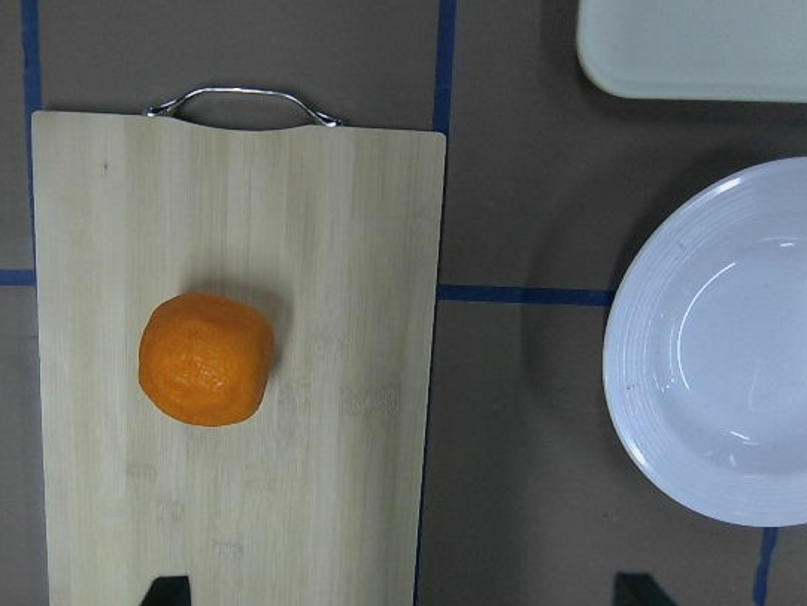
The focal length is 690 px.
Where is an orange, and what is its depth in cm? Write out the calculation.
Pixel: (208, 345)
Edge pixels: (140, 343), (267, 375)
Apparent size = sqrt((267 - 140)**2 + (375 - 343)**2) = 131 px
Actual size ~ 7.0 cm
Distance = focal length * actual size / apparent size = 690 * 7.0 / 131 = 36.9 cm
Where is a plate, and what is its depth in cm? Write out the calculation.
Pixel: (712, 323)
Edge pixels: (709, 188), (709, 515)
Apparent size = 515 - 188 = 327 px
Actual size ~ 20.0 cm
Distance = focal length * actual size / apparent size = 690 * 20.0 / 327 = 42.2 cm
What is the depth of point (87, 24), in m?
0.396
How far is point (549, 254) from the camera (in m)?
0.423
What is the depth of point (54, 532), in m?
0.453
